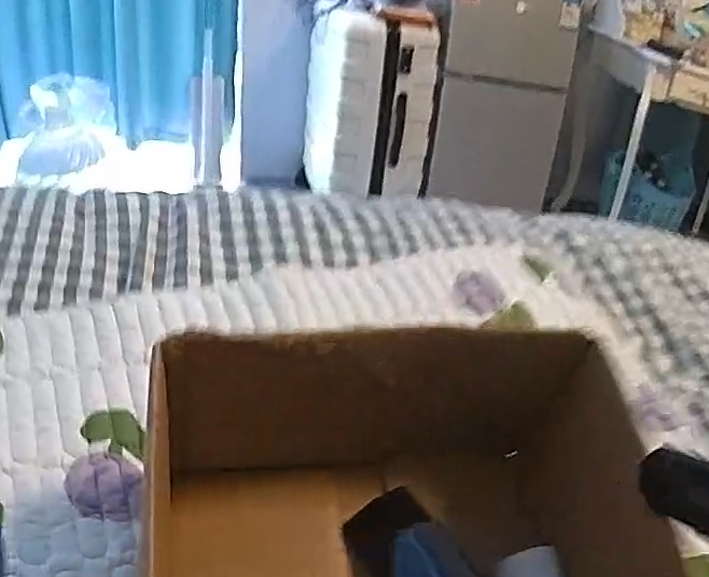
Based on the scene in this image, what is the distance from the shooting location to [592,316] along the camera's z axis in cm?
49.3

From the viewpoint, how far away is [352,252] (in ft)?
1.650

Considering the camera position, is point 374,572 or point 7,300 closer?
point 374,572

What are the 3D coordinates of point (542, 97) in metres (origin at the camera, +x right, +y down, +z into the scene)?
(0.560, -0.548, 1.816)

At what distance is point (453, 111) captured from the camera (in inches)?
70.11

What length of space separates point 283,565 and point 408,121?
1.572m

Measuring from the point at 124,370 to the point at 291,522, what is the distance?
0.138 m

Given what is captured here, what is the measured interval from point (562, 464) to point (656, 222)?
6.235ft

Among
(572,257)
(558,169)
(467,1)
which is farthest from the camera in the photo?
(558,169)

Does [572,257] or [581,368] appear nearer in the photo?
[581,368]

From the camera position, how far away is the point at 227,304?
1.421ft

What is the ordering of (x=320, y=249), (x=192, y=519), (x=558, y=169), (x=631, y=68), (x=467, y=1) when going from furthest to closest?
1. (x=558, y=169)
2. (x=631, y=68)
3. (x=467, y=1)
4. (x=320, y=249)
5. (x=192, y=519)

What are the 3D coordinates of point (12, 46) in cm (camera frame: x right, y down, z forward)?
(-104.9, -81.4, 183.4)

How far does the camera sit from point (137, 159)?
6.971 feet

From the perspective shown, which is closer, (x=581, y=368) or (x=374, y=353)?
(x=374, y=353)

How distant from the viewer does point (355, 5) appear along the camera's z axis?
1.705 metres

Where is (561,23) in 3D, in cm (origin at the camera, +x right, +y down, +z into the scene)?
(61.3, -74.1, 170.9)

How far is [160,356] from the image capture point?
0.254 m

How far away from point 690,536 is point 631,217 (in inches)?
71.86

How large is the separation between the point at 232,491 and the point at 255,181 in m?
1.955

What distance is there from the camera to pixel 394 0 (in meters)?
1.620

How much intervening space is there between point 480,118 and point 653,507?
1760 millimetres

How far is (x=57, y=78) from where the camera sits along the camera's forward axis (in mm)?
1846
